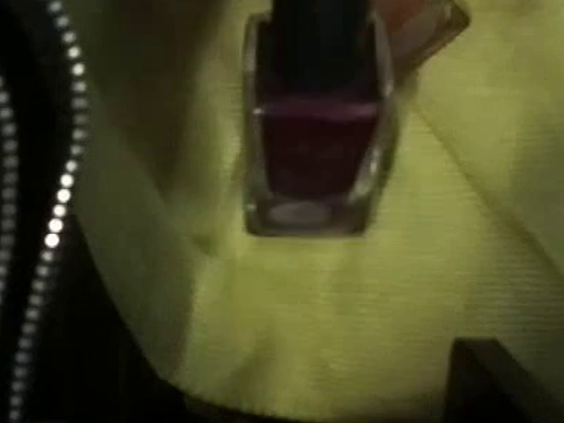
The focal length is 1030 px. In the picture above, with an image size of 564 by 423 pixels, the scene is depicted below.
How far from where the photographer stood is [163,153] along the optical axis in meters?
0.236

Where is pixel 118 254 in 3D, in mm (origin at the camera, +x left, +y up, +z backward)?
(35, -9, -220)

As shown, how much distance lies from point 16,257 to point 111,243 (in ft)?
0.290

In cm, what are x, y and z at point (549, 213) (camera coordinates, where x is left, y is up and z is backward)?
(-5.7, -0.1, -23.7)

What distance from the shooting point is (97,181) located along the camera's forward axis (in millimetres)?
219

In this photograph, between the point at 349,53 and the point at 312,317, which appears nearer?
the point at 349,53

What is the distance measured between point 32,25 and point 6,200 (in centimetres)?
2.2

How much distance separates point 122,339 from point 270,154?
0.166 ft

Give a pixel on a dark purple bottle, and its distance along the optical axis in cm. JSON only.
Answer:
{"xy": [316, 143], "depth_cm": 21.4}

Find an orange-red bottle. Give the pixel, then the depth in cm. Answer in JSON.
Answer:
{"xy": [420, 10], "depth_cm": 22.8}

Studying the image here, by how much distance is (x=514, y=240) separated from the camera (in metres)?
0.241

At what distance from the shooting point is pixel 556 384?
23.9 cm

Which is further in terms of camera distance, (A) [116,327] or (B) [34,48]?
(A) [116,327]

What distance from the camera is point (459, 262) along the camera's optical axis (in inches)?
9.39

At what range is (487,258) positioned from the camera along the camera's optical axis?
9.42 inches

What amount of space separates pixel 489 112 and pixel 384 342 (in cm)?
5.5

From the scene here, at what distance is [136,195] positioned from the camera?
22.5 cm

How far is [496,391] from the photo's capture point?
0.184 m

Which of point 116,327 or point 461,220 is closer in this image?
point 116,327
